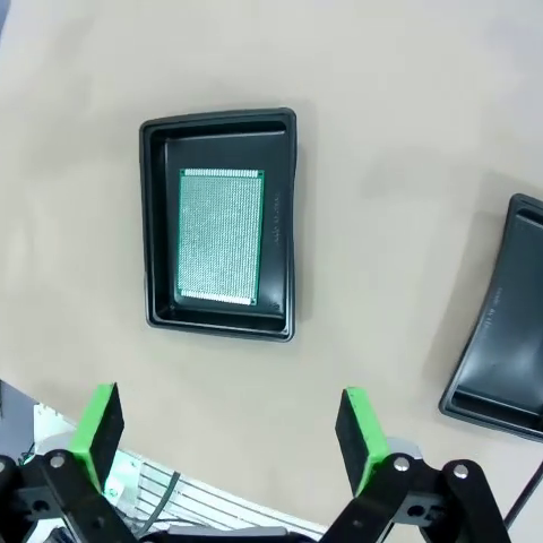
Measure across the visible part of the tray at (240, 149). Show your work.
Actual span: about 18.9 cm
Edges: (218, 112), (218, 333)
Span in the image = 333 - 112 = 221 px
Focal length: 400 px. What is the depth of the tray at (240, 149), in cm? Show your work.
Depth = focal length * actual span / span in the image = 400 * 18.9 / 221 = 34.2 cm
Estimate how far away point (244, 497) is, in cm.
40.9
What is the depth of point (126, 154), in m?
0.38
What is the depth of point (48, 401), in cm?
48.2
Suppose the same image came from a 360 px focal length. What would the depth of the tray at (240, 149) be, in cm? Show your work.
Depth = focal length * actual span / span in the image = 360 * 18.9 / 221 = 30.8 cm
